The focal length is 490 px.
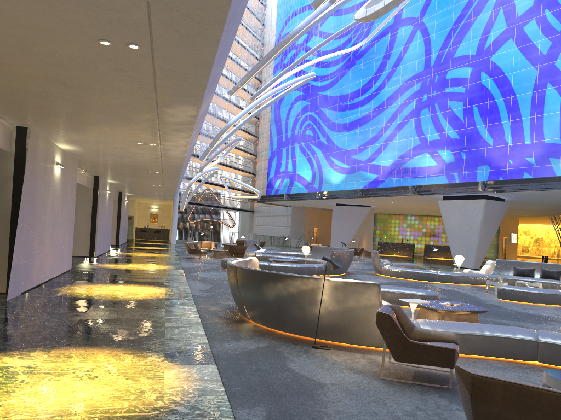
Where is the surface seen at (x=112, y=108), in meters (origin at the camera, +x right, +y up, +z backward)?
(-2.74, 1.93, -7.93)

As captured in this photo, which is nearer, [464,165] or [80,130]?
[80,130]

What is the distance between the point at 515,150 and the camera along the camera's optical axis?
25.3 metres

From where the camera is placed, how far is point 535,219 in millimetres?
51455

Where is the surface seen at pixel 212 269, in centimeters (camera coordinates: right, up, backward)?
(-253, -159, -1802)

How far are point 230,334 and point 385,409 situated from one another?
3296 millimetres

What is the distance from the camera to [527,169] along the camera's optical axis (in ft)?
80.8

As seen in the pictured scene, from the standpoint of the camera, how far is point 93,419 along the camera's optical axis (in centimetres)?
397

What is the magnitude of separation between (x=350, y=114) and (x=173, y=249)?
56.3 ft

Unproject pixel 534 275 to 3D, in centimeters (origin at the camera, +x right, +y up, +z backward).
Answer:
(926, -180, -1767)

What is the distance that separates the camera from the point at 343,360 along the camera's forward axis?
20.5 feet

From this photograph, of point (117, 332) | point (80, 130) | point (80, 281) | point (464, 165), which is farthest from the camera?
point (464, 165)

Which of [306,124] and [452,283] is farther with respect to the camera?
[306,124]

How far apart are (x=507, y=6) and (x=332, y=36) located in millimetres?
9450

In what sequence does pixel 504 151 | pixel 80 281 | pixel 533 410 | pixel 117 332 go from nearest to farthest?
1. pixel 533 410
2. pixel 117 332
3. pixel 80 281
4. pixel 504 151

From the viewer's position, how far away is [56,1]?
4092mm

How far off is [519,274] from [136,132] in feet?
47.6

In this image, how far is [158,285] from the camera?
12.6m

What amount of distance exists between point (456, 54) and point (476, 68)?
6.16 ft

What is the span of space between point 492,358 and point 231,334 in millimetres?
3756

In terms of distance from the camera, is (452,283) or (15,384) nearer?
(15,384)

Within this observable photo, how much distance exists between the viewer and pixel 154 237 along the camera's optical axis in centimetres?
4358

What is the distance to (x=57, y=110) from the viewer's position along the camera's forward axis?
8287mm
